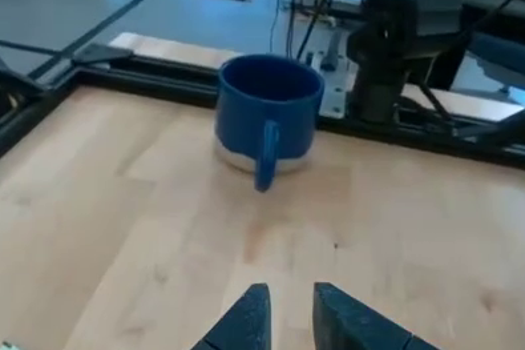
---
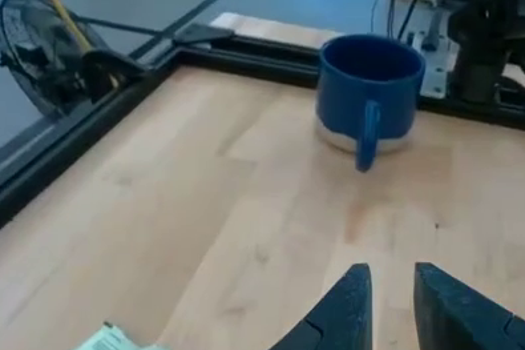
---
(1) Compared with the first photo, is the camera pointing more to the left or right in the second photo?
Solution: left
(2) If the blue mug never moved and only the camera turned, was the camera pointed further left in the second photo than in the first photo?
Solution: yes
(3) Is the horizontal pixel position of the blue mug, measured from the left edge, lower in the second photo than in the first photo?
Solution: no
